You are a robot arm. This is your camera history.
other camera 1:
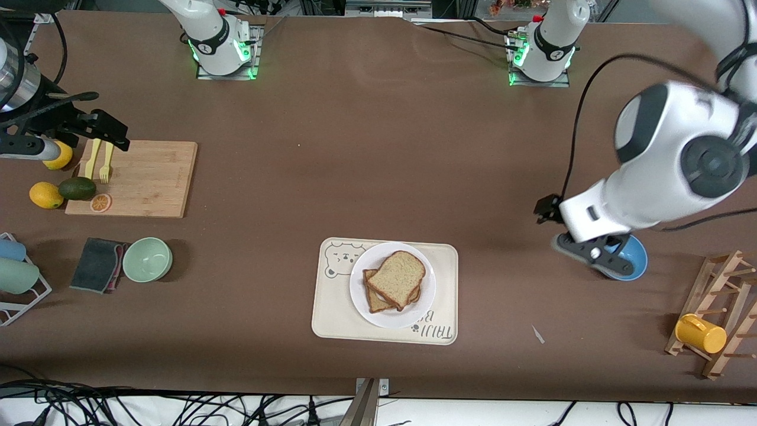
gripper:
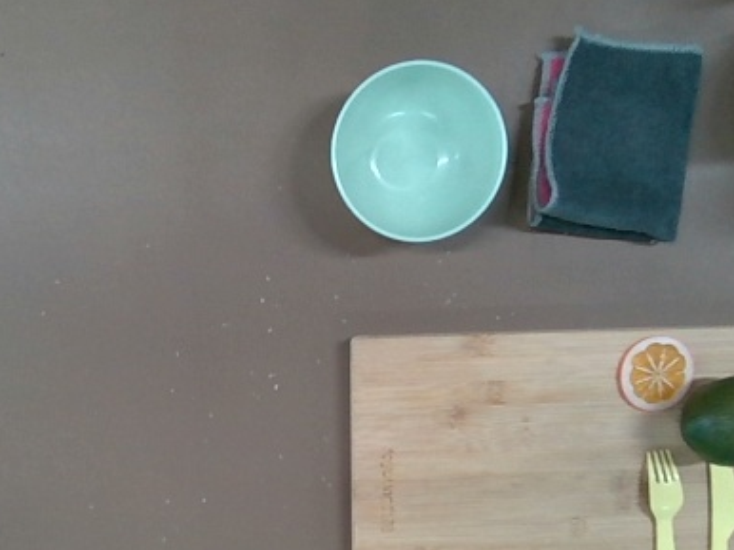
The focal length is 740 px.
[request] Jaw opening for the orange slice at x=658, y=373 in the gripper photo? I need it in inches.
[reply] 2.3 inches
